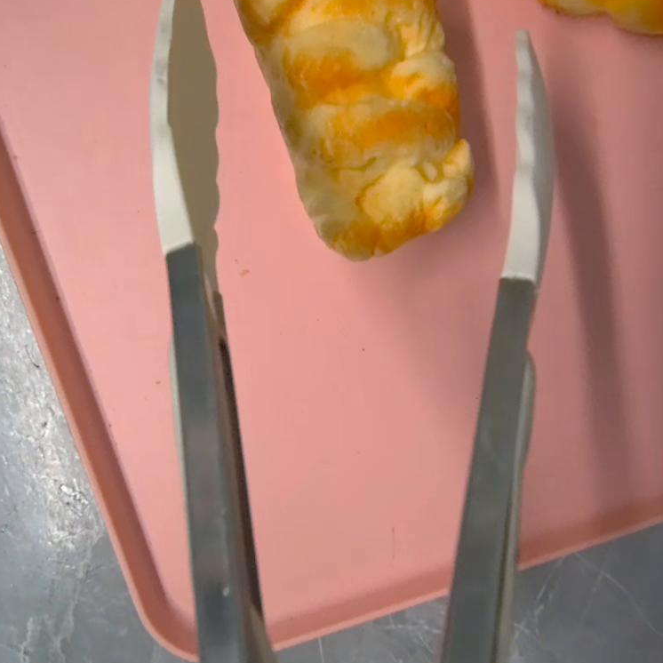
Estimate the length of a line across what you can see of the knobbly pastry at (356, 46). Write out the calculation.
True size ≈ 5.6 cm
Opposite edges: (261, 69), (441, 26)
Size in the image = √((441 - 261)² + (69 - 26)²) = 185 px
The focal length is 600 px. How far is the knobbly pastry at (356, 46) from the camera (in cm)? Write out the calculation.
Distance from the camera = focal length · true size / size in the image = 600 · 5.6 / 185 = 18.2 cm
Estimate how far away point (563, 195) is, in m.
0.237
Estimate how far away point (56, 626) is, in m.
0.248
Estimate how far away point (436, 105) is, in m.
0.188
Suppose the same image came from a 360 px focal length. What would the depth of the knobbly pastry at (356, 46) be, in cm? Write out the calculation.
Distance from the camera = focal length · true size / size in the image = 360 · 5.6 / 185 = 10.9 cm
